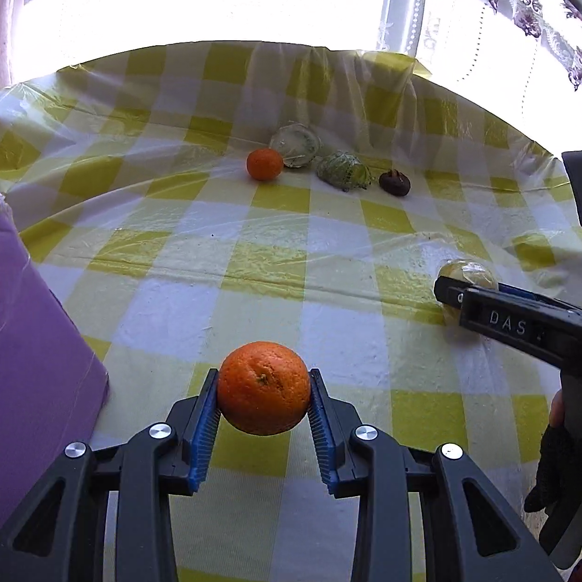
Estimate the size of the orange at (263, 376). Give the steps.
Real size ≈ 3.5 cm
Opposite edges: (263, 341), (263, 435)
Apparent size = 435 - 341 = 94 px
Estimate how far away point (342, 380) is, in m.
0.157
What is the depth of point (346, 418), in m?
0.084
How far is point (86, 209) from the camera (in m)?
0.240
